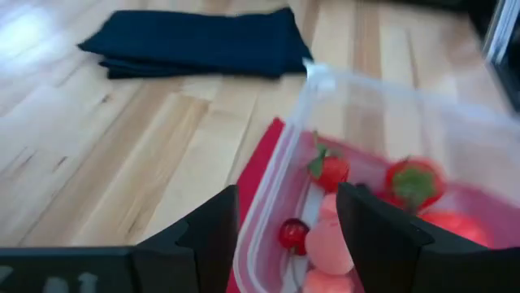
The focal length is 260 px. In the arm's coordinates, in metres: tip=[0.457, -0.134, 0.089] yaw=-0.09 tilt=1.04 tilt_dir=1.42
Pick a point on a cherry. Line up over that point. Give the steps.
Cherry: pixel (293, 234)
Spot straight below the gripper: (266, 258)
Gap right in the picture ≈ 0.016 m
Gap up in the picture ≈ 0.010 m
Picture right, in the arm's axes = (cos(yaw), sin(yaw)) = (cos(-0.09), sin(-0.09)) = (0.996, -0.090)
Picture up, in the arm's axes = (-sin(yaw), cos(yaw)) = (0.090, 0.996)
Move = gap right * picture right + gap up * picture up = 0.016 * (0.996, -0.090) + 0.010 * (0.090, 0.996) = (0.017, 0.009) m
Goal = tip + move = (0.457, -0.134) + (0.017, 0.009) = (0.474, -0.125) m
Length of the move = sqrt(0.017^2 + 0.009^2) = 0.019 m
Lined up before moving (within 0.02 m)? 0.019 < 0.02, so yes
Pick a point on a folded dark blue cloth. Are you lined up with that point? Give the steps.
Folded dark blue cloth: pixel (195, 42)
Spot straight below the gripper: (266, 258)
Gap right in the picture ≈ -0.082 m
Gap up in the picture ≈ 0.235 m
Picture right, in the arm's axes = (cos(yaw), sin(yaw)) = (cos(-0.09), sin(-0.09)) = (0.996, -0.090)
Picture up, in the arm's axes = (-sin(yaw), cos(yaw)) = (0.090, 0.996)
Move = gap right * picture right + gap up * picture up = -0.082 * (0.996, -0.090) + 0.235 * (0.090, 0.996) = (-0.061, 0.241) m
Goal = tip + move = (0.457, -0.134) + (-0.061, 0.241) = (0.396, 0.107) m
Length of the move = sqrt((-0.061)^2 + 0.241^2) = 0.249 m
Lined up (within 0.02 m)? 0.249 >= 0.02, so no
